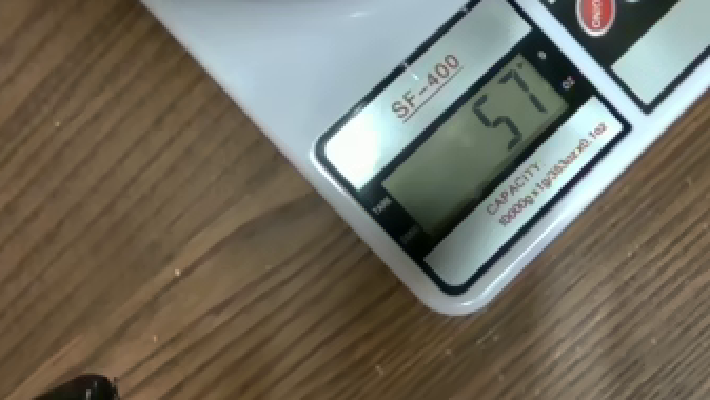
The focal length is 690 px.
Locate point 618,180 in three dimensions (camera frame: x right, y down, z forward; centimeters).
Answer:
(7.6, -0.6, 19.0)

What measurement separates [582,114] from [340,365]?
0.097 meters

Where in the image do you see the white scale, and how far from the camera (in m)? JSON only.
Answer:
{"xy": [479, 68], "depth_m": 0.179}

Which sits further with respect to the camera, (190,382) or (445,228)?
(190,382)

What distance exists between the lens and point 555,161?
0.583 feet

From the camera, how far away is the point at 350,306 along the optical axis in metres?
0.198

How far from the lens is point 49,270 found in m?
0.212

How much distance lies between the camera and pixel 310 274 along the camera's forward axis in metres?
0.201

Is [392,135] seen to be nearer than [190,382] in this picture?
Yes

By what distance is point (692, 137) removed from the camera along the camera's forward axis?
18.8 centimetres

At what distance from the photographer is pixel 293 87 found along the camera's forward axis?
18.4cm

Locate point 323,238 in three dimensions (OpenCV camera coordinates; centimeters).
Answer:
(-0.8, 1.1, 20.1)

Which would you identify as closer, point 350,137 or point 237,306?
point 350,137

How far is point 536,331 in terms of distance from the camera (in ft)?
0.622

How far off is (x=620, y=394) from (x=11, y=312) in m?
0.174

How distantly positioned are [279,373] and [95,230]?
0.222 feet

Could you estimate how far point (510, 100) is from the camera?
0.586 ft

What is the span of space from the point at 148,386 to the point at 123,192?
5.6 cm
